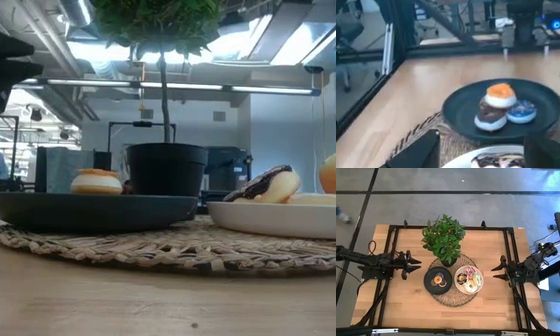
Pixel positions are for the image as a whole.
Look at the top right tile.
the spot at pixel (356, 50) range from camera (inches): 35.3
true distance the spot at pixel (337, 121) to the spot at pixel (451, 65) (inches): 12.8
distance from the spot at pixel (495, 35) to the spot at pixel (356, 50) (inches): 17.4
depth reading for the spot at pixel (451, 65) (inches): 29.2
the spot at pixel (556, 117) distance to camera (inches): 15.8
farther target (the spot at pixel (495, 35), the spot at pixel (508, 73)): spot at pixel (495, 35)
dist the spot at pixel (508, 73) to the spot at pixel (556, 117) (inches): 10.0
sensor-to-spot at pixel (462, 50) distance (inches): 31.5
